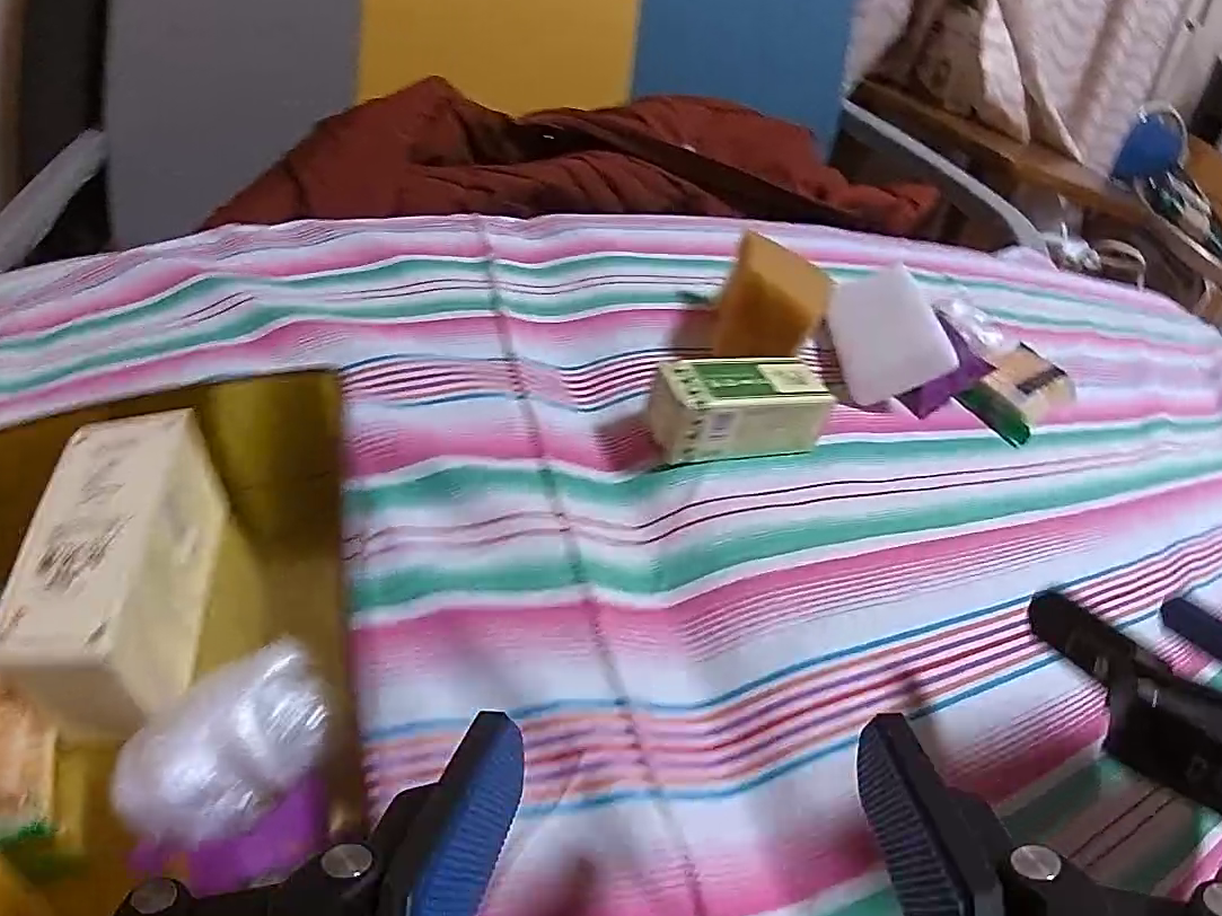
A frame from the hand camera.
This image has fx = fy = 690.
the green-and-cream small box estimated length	0.077 metres
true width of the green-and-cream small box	0.040 metres
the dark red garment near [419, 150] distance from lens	0.481 metres
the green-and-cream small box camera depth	0.265 metres
